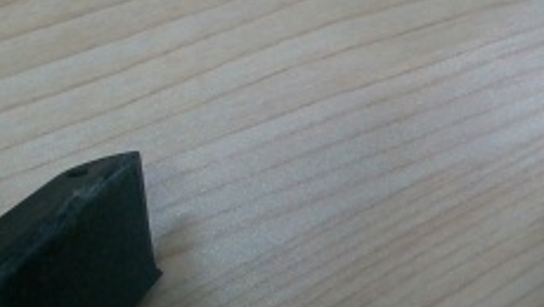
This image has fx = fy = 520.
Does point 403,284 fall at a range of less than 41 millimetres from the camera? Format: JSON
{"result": false}
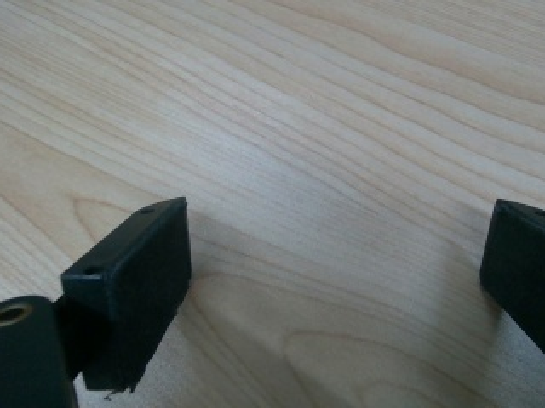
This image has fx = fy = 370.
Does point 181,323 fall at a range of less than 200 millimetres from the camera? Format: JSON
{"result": true}
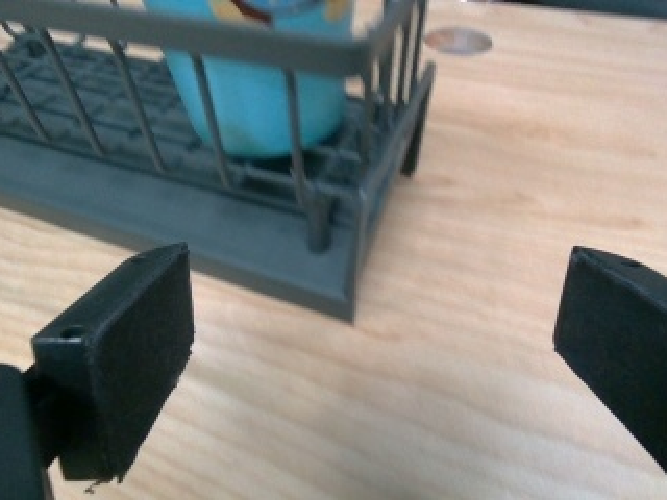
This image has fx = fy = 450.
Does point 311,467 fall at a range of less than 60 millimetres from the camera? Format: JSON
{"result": false}
